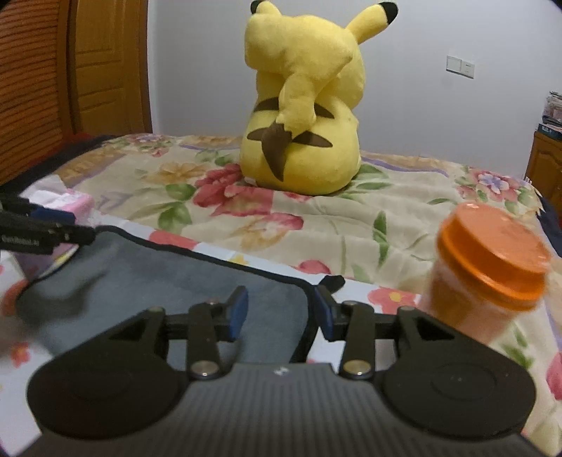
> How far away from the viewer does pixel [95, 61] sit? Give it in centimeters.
Approximately 97 cm.
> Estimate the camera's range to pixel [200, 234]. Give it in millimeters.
Approximately 365 mm.
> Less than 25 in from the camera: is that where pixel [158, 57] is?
No.
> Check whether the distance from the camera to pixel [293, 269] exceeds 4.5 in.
Yes.
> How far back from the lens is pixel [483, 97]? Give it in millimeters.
Approximately 957 mm.
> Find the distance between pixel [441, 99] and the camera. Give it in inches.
Approximately 42 in.
